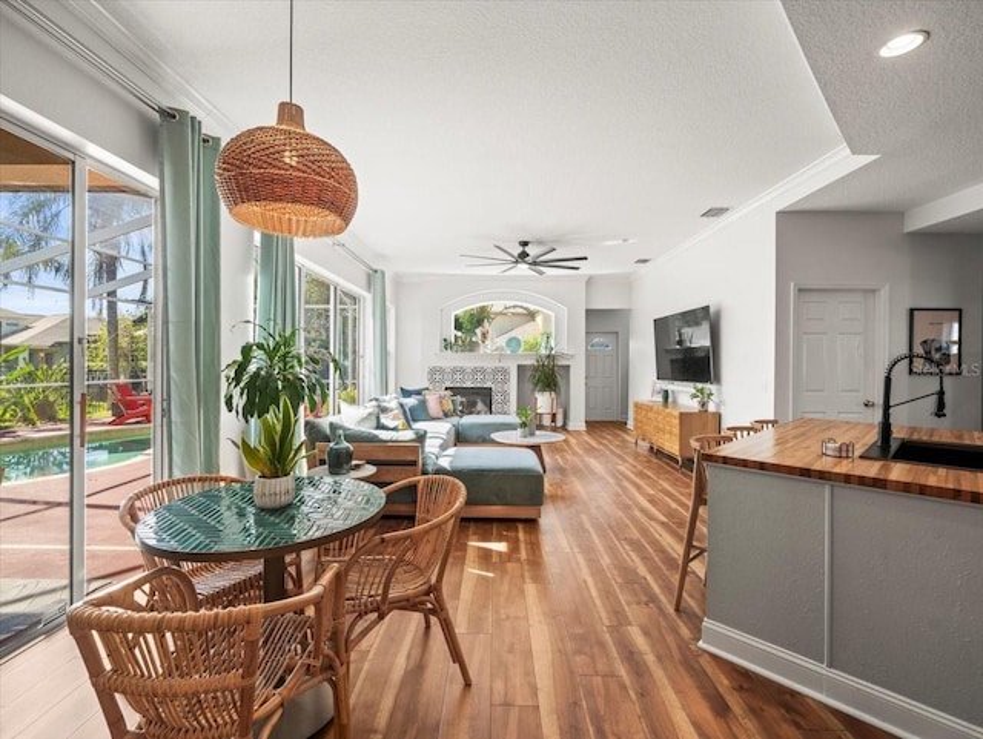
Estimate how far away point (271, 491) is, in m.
1.810
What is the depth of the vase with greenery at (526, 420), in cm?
517.6
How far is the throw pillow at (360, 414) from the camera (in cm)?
460.9
